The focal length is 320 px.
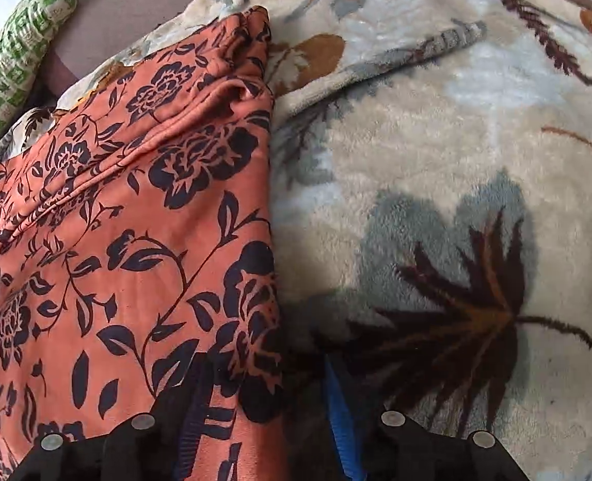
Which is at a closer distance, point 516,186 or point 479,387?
point 479,387

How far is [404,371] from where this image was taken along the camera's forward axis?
111 millimetres

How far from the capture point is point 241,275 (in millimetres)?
133

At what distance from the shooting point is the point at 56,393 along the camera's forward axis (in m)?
0.134

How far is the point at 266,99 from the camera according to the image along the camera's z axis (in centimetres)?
19.3

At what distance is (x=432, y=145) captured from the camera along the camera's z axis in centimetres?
15.3

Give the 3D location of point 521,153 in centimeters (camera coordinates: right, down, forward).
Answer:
(11.6, -4.8, 12.9)

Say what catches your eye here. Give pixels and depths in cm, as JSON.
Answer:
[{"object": "plush leaf-print blanket", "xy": [465, 157], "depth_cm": 14.2}]

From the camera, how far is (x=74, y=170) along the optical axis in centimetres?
23.8

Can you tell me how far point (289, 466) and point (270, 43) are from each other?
33.4cm

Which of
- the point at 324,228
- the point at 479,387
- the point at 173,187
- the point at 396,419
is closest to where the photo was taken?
the point at 396,419

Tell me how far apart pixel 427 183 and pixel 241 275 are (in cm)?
9.8

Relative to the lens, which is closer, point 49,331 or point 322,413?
point 322,413

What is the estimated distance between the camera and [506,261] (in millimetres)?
116

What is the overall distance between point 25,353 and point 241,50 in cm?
28.8

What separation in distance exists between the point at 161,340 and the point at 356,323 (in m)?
0.089

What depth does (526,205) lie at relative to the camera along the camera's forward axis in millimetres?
120

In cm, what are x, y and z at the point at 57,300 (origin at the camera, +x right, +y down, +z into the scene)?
(-15.8, 3.5, 16.4)
